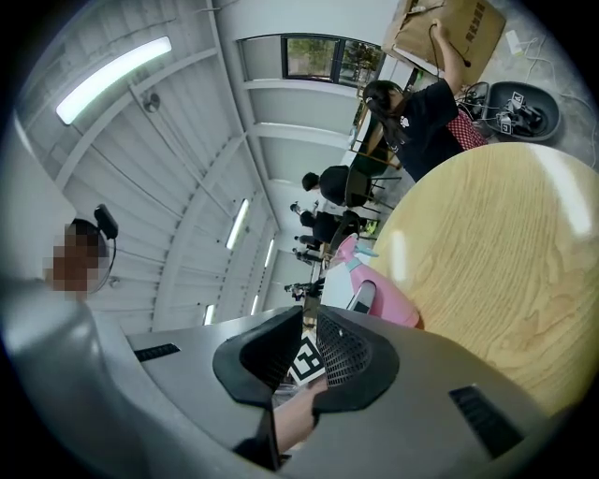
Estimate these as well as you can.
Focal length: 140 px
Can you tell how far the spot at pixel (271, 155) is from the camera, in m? Roughly 3.043 m from the viewpoint.
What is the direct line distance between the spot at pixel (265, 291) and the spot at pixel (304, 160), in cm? My estimate is 356.6 cm.
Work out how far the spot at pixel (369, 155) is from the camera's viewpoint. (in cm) The spot at pixel (369, 155) sits about 143.8 cm away.
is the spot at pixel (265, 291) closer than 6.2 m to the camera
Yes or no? yes
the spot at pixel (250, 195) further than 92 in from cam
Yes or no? yes
